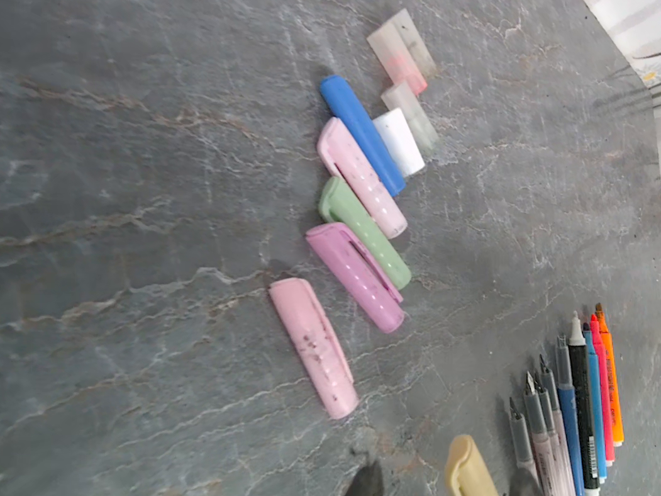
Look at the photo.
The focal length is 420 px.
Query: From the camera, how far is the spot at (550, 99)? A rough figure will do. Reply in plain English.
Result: The camera is 35 centimeters from the spot at (550, 99).
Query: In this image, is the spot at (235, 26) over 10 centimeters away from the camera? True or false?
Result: true
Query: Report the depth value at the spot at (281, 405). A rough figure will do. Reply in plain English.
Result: 17 centimeters, roughly.
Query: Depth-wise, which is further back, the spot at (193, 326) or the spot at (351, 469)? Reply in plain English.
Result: It's the spot at (351, 469).
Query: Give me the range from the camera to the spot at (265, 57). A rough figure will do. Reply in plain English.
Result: The spot at (265, 57) sits about 18 centimeters away.
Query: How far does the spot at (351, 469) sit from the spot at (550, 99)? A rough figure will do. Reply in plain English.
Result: ~33 centimeters
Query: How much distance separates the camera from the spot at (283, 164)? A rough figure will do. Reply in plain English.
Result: 18 centimeters.
